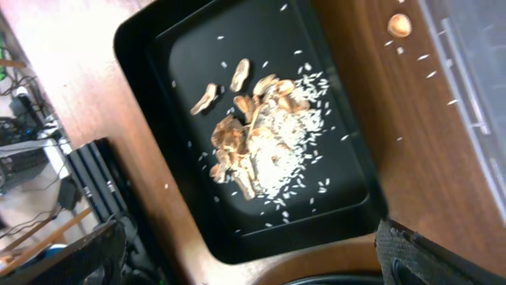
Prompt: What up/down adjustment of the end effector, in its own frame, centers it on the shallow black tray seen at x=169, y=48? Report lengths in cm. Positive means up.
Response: 4.2

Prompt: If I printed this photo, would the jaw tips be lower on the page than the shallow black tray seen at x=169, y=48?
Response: yes

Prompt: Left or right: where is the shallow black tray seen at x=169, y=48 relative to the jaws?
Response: left

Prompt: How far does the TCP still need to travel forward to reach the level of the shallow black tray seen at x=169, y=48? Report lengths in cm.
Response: 22.4

